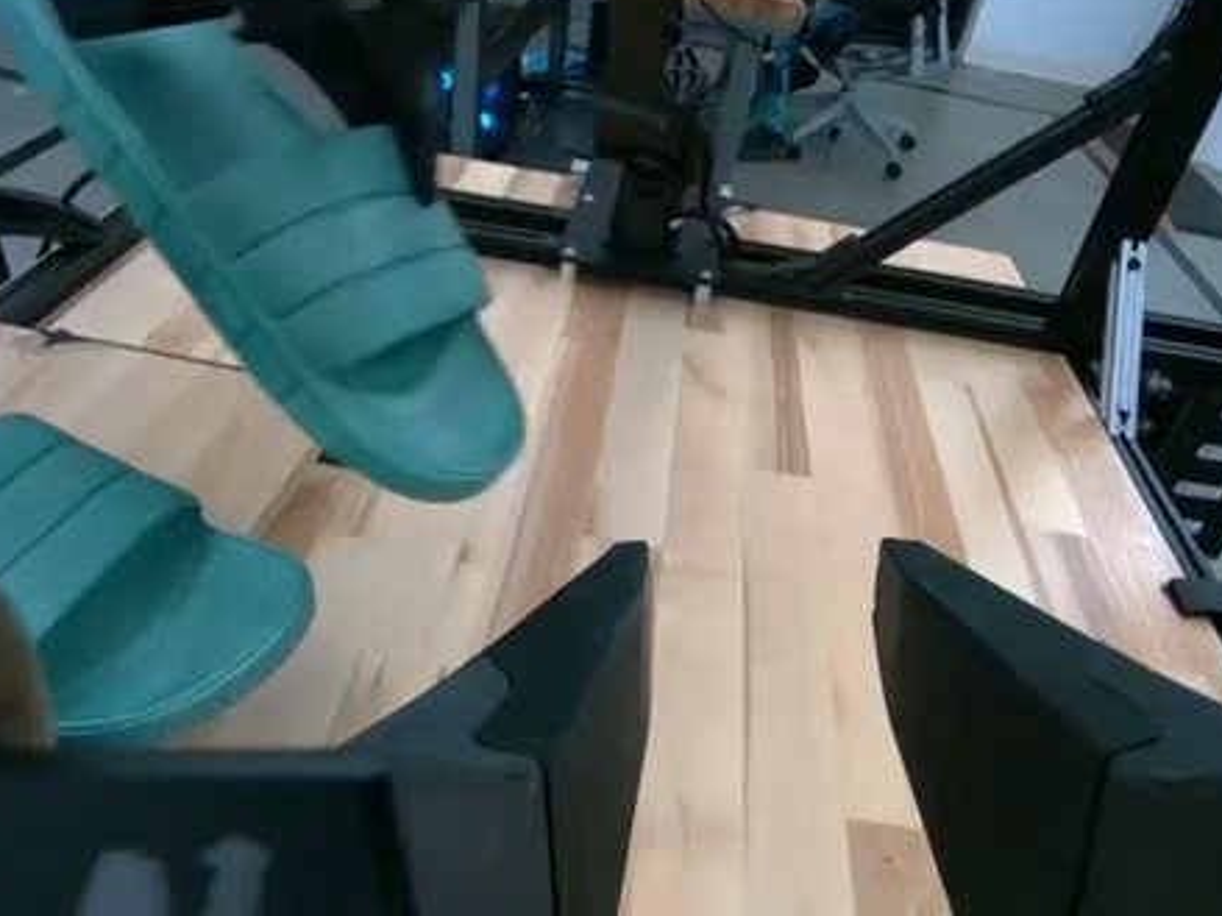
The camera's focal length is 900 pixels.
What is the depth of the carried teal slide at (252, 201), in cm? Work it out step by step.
Physical span ≈ 7.0 cm
Endpoints: (171, 265), (342, 132)
Span in pixels = √((342 - 171)² + (265 - 132)²) = 217 px
Distance from the camera = focal length × physical span / span in pixels = 900 × 7.0 / 217 = 29.0 cm
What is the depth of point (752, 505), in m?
0.533
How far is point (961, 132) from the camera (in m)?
3.963
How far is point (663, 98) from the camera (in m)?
0.619
